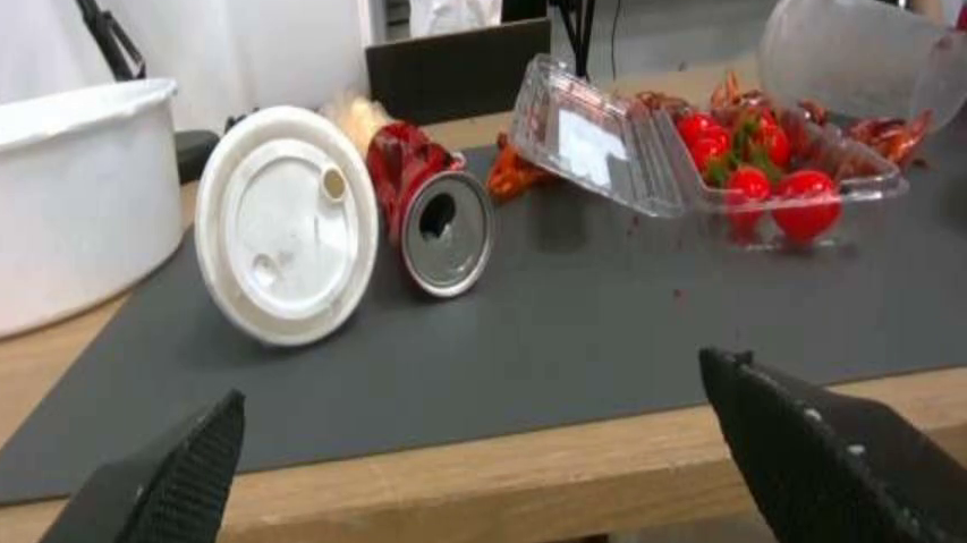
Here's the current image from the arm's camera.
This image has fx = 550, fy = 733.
width of the lid seen at (285,202) (inches)	3
distance camera to the lid seen at (285,202) (inches)	10
the crushed red can seen at (435,205) / the lid seen at (285,202) distance (inches)	3
depth of the crushed red can seen at (435,205) (inches)	12
